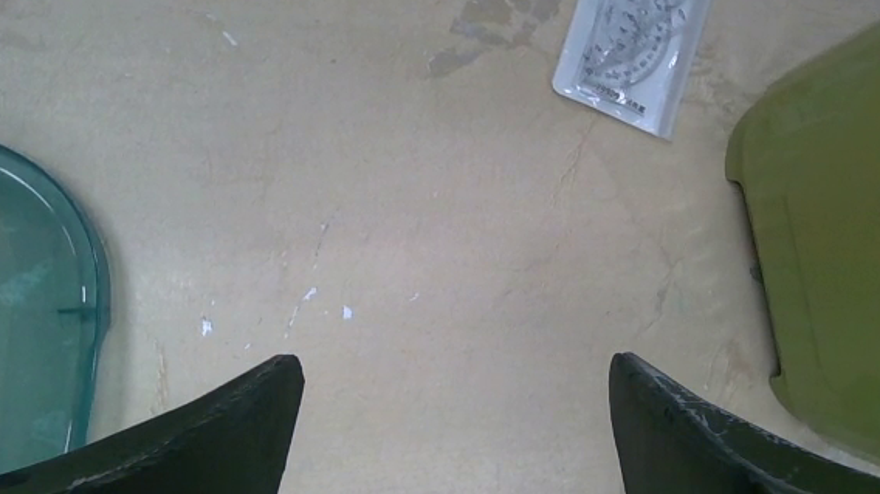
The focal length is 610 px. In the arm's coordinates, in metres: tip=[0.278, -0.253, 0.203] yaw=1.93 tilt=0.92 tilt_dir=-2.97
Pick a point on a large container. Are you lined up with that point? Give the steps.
Large container: at (852, 160)
Going straight down, the gripper lands at: (384, 333)
Offset right in the image ≈ 0.202 m
Offset up in the image ≈ 0.082 m
Image right, in the arm's axes = (cos(yaw), sin(yaw)) = (cos(1.93), sin(1.93)) = (-0.352, 0.936)
Image up, in the arm's axes = (-sin(yaw), cos(yaw)) = (-0.936, -0.352)
Move = offset right × image right + offset up × image up = 0.202 × (-0.352, 0.936) + 0.082 × (-0.936, -0.352) = (-0.148, 0.160) m
Target = tip + move = (0.278, -0.253) + (-0.148, 0.160) = (0.130, -0.093) m
Length of the move = √((-0.148)² + 0.160²) = 0.218 m
Lined up (within 0.02 m)? 0.218 ≥ 0.02, so no
